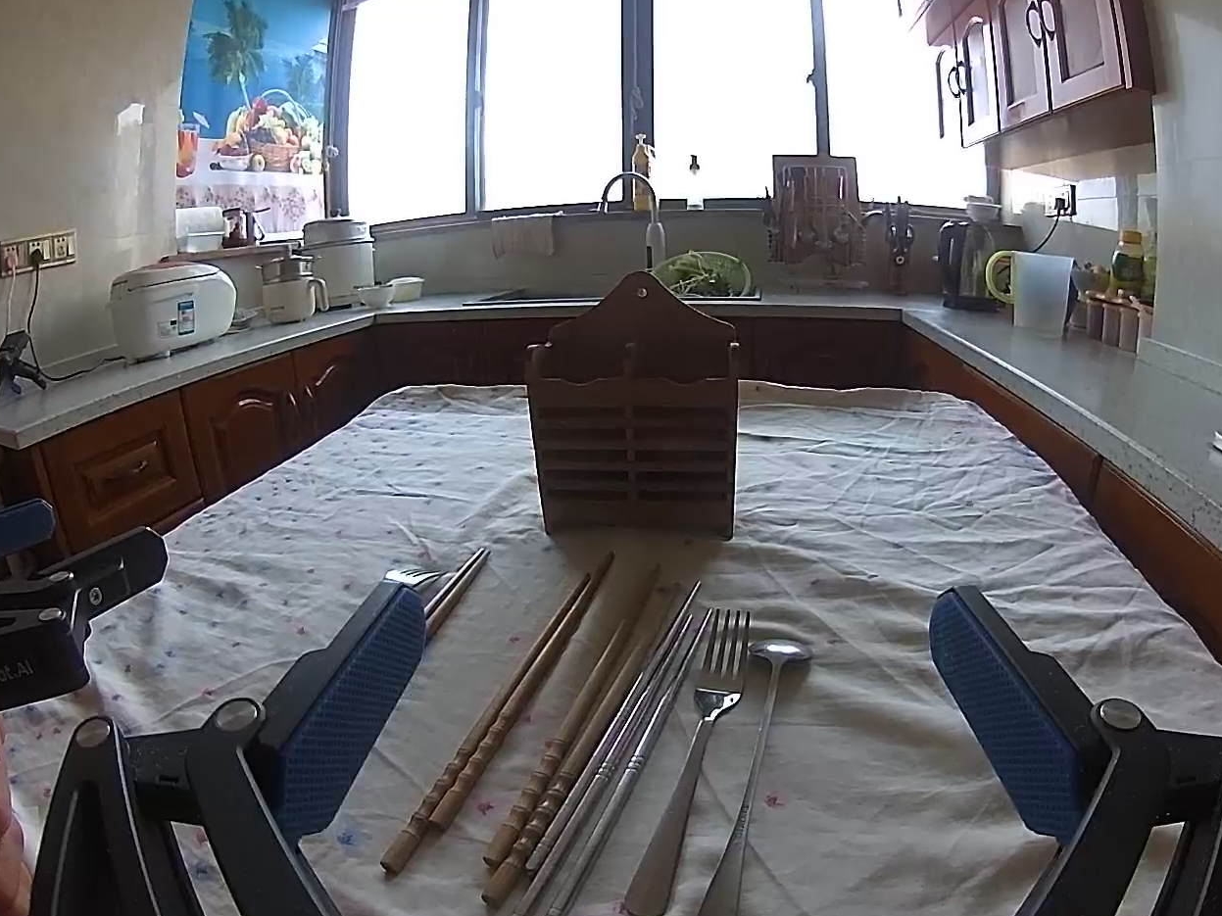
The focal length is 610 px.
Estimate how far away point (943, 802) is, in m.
0.187
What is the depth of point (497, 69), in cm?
204.5
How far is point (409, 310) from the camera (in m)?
1.597
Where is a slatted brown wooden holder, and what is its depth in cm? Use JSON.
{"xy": [634, 441], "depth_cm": 41.7}
